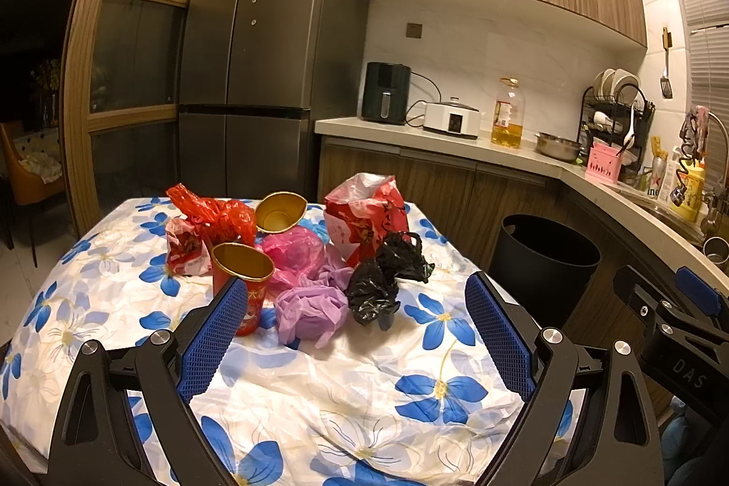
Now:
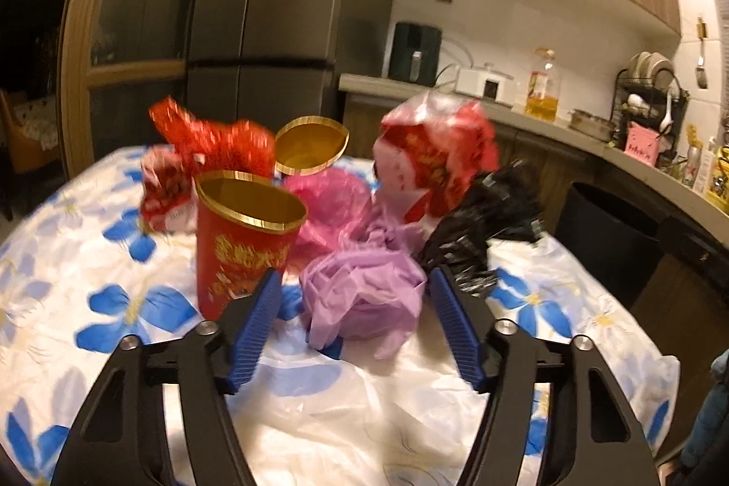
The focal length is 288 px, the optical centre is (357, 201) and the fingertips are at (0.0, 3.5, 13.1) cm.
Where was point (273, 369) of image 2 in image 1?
[258, 354]
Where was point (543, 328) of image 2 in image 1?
[448, 338]
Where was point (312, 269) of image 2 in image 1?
[280, 298]
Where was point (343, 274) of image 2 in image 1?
[295, 300]
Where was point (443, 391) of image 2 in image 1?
[362, 373]
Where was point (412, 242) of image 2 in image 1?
[345, 279]
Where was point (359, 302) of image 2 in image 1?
[303, 316]
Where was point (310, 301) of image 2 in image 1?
[279, 316]
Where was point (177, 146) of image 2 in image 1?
[189, 216]
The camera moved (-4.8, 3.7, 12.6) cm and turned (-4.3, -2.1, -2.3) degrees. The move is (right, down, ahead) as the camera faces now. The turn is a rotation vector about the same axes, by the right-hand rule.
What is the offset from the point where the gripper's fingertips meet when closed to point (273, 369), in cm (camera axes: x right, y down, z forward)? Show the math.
Match in image 1: (258, 354)
Lens distortion: too large to triangulate
Depth by eye: about 13.9 cm
Right of the camera: about -4.8 cm
Down from the camera: about 9.6 cm
Offset = (right, down, depth) - fingertips = (-4.8, 9.6, 13.9) - (0.0, 3.5, 13.1) = (-4.8, 6.1, 0.8) cm
Between the fingers? no
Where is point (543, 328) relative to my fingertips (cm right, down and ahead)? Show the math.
Match in image 1: (448, 338)
Lens distortion: too large to triangulate
Depth by eye: about 20.0 cm
Right of the camera: about 16.9 cm
Down from the camera: about 11.5 cm
Offset = (right, down, depth) - fingertips = (16.9, 11.5, 20.0) - (0.0, 3.5, 13.1) = (16.9, 8.0, 6.9) cm
Between the fingers? no
